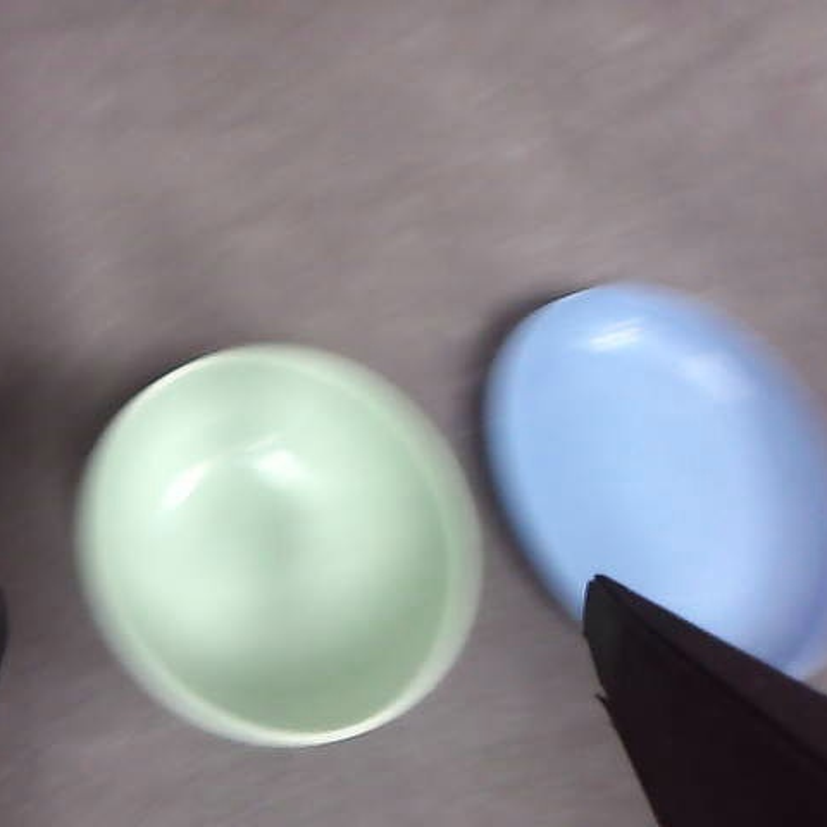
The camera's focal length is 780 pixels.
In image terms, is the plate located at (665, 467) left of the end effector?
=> no
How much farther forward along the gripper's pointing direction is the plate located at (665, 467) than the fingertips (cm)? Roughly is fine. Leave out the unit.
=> 26
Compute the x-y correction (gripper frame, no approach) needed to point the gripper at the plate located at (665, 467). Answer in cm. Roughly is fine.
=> right: 19 / down: 9
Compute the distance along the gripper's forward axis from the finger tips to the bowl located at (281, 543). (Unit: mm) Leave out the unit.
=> 177
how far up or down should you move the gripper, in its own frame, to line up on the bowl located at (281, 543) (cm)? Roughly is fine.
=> down: 9
